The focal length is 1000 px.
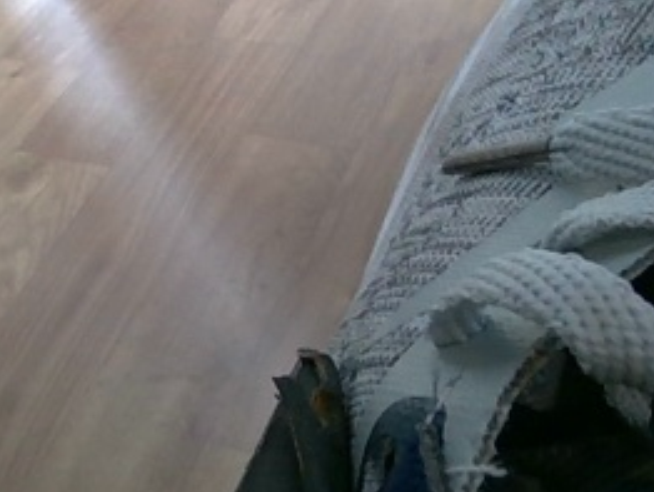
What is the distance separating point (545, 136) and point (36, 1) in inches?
46.50

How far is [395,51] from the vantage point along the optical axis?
990 millimetres

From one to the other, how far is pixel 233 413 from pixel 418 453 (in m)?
0.670

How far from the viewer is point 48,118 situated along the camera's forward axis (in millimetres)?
1013

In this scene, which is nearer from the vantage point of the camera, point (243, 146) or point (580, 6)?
point (580, 6)

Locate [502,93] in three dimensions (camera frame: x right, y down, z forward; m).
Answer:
(0.021, -0.018, 0.119)

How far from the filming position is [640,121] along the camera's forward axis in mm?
96

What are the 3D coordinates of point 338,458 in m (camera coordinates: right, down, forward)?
(0.001, 0.017, 0.080)

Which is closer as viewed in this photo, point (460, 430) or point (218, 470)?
point (460, 430)

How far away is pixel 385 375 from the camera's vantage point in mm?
86

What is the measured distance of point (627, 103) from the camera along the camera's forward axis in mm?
107

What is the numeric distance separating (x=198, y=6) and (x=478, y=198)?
3.467ft

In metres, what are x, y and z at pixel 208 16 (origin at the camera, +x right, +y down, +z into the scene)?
(-0.133, -0.257, 1.093)

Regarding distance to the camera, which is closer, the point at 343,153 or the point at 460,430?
the point at 460,430

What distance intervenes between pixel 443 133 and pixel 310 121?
0.822 metres

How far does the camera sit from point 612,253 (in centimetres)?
8.6

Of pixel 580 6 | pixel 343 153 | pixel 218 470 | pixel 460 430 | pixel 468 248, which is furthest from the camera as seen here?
pixel 343 153

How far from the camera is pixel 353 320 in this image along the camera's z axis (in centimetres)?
10.4

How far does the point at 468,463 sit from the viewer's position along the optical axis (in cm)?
7.5

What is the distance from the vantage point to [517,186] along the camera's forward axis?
10.4cm

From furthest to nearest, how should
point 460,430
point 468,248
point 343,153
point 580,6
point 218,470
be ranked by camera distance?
point 343,153 → point 218,470 → point 580,6 → point 468,248 → point 460,430

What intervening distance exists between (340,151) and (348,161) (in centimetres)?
1.7

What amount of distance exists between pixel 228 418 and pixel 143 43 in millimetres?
510
